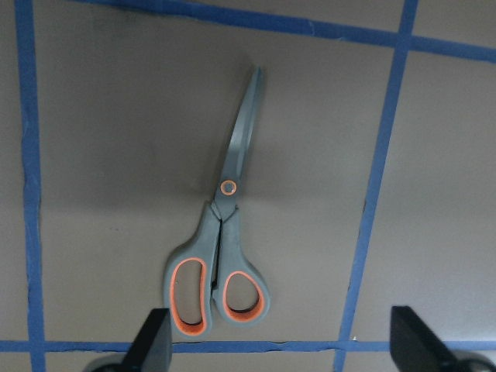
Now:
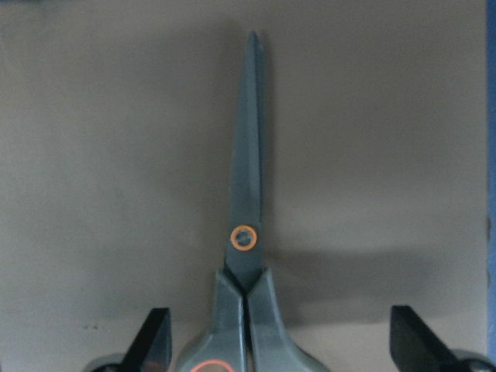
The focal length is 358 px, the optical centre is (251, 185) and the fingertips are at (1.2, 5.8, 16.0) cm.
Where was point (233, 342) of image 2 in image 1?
[209, 249]
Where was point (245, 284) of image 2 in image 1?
[223, 215]
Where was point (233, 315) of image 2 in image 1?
[212, 233]
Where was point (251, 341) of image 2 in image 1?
[220, 250]
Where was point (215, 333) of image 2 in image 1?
[199, 242]
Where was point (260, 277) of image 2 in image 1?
[233, 213]
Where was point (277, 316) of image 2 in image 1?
[239, 238]
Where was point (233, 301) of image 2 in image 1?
[214, 224]
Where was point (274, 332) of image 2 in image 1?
[235, 247]
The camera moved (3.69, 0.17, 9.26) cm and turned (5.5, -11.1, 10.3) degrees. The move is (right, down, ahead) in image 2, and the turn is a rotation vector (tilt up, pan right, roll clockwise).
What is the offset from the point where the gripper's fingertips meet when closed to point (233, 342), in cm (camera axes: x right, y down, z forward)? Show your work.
In image 1: (209, 249)
Lens distortion: small
Without the rotation = (209, 249) rotated by (-5.5, 11.1, -10.3) degrees = (294, 285)
Parallax in x = 294 - 233 = 61 px
Pixels from centre = 294 - 251 = 43 px
Depth = (focal length * move right - pixels from centre * move ahead) / parallax = (358 * 3.69 - 43 * 9.26) / 61 = (1321.02 - 398.18) / 61 = 922.84 / 61 = 15.1 cm
Right of the camera = (x - centre x) * depth / focal length = (233 - 251) * 15.1 / 358 = -0.8 cm
Down from the camera = (y - centre y) * depth / focal length = (342 - 185) * 15.1 / 358 = 6.6 cm
From the fingertips = (right, down, depth) - fingertips = (-0.8, 6.6, 15.1) - (1.2, 5.8, 16.0) = (-2.0, 0.8, -0.9) cm
Between the fingers? yes
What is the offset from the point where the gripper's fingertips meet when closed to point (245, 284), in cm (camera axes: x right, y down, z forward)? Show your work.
In image 1: (223, 215)
Lens distortion: small
Without the rotation = (223, 215) rotated by (-5.5, 11.1, -10.3) degrees = (301, 248)
Parallax in x = 301 - 245 = 56 px
Pixels from centre = 301 - 251 = 50 px
Depth = (focal length * move right - pixels from centre * move ahead) / parallax = (358 * 3.69 - 50 * 9.26) / 56 = (1321.02 - 463) / 56 = 858.02 / 56 = 15.3 cm
Right of the camera = (x - centre x) * depth / focal length = (245 - 251) * 15.3 / 358 = -0.3 cm
Down from the camera = (y - centre y) * depth / focal length = (284 - 185) * 15.3 / 358 = 4.2 cm
From the fingertips = (right, down, depth) - fingertips = (-0.3, 4.2, 15.3) - (1.2, 5.8, 16.0) = (-1.5, -1.6, -0.7) cm
Between the fingers? maybe
